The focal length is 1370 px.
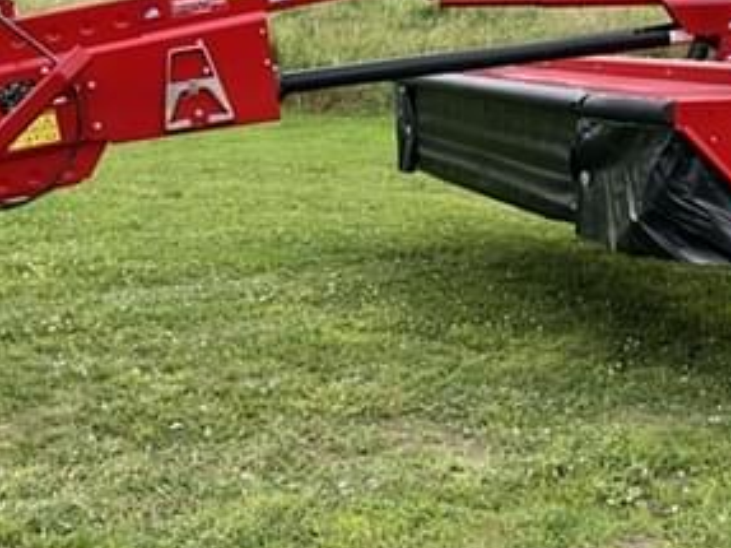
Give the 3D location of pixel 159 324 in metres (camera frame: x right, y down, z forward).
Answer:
(-0.84, 0.20, 5.73)

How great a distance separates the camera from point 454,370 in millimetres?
5020

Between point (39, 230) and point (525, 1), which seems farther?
point (39, 230)

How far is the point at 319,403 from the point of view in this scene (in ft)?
15.3

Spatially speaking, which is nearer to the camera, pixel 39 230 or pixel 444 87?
pixel 444 87

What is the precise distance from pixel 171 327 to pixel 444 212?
3045 millimetres

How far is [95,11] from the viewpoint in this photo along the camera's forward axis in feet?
15.2

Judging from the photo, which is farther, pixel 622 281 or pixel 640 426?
pixel 622 281

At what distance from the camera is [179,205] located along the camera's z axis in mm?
8664

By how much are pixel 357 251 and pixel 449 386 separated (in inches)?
94.6

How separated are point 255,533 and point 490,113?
9.01 feet

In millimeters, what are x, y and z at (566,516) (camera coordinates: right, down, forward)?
(540, 643, 3720)

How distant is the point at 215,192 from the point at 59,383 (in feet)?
14.3

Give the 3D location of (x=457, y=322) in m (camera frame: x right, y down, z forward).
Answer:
(0.38, 0.20, 5.69)

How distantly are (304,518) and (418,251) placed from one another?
359cm

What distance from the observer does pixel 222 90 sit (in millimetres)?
4617

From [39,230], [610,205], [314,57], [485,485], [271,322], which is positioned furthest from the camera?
[314,57]

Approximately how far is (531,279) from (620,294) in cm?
49

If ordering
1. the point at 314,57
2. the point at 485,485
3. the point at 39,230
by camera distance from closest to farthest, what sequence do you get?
the point at 485,485
the point at 39,230
the point at 314,57

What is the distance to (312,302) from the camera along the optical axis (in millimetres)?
6075

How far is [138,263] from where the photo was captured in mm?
6934

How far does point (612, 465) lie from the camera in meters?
4.07

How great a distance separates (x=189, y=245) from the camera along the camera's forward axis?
7.36 meters
